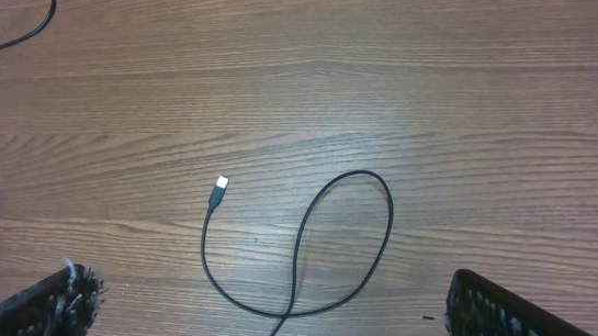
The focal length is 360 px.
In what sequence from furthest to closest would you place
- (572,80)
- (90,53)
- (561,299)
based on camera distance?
(90,53) > (572,80) > (561,299)

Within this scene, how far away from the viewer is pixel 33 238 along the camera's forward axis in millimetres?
476

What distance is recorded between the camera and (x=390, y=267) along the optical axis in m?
0.446

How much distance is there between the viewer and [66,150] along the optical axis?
1.608 feet

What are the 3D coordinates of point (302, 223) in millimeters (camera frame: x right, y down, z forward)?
(4, 70, 458)

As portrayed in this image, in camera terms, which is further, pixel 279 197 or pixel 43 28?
pixel 43 28

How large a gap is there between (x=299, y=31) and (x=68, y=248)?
0.439 meters

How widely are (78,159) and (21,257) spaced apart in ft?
0.509

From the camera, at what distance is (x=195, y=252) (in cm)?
46.1

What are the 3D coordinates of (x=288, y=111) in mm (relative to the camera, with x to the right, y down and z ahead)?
(-15, -77, 480)

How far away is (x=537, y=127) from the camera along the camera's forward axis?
1.504 feet

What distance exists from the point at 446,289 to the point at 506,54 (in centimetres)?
31.0

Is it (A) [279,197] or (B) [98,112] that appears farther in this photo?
(B) [98,112]

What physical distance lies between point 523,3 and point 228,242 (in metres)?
0.501

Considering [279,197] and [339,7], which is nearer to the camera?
[279,197]

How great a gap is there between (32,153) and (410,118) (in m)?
0.536

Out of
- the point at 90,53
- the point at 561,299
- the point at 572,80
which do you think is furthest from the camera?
the point at 90,53

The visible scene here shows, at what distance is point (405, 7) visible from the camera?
49.0cm

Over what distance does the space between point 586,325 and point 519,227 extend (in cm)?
12.3

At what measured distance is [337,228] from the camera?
455 millimetres

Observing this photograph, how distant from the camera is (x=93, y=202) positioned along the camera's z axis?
18.80 inches

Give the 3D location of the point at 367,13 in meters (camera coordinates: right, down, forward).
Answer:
(0.094, -0.214, 0.492)

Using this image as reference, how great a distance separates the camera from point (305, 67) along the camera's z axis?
48.6 centimetres
